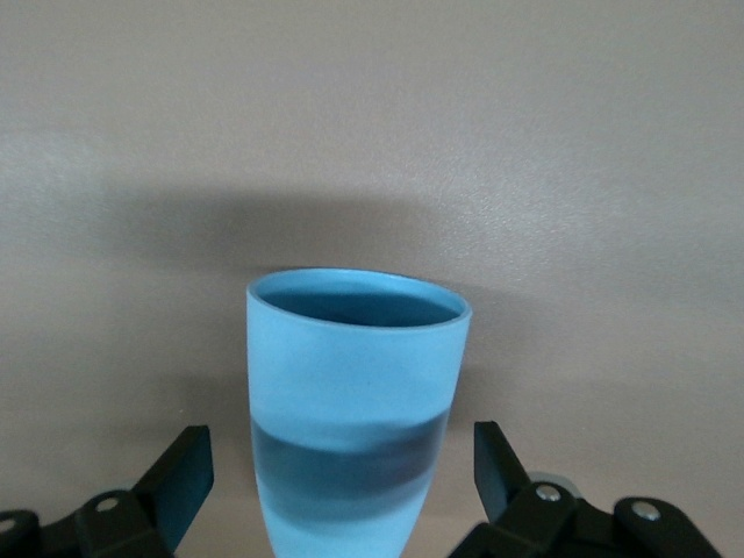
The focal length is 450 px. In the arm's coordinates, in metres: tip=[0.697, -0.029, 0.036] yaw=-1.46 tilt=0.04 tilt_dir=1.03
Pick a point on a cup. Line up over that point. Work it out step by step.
Cup: at (355, 407)
Where the gripper would land: (345, 444)
Error right in the picture ≈ 0.006 m
Error up in the picture ≈ 0.023 m
Picture right, in the arm's axes = (cos(yaw), sin(yaw)) = (cos(-1.46), sin(-1.46)) = (0.111, -0.994)
Picture up, in the arm's axes = (-sin(yaw), cos(yaw)) = (0.994, 0.111)
Move = error right × picture right + error up × picture up = 0.006 × (0.111, -0.994) + 0.023 × (0.994, 0.111) = (0.024, -0.003) m
New position = tip + move = (0.697, -0.029) + (0.024, -0.003) = (0.721, -0.032) m
Length of the move = √(0.024² + (-0.003)²) = 0.024 m
Lined up already (within 0.02 m)? 0.024 ≥ 0.02, so no
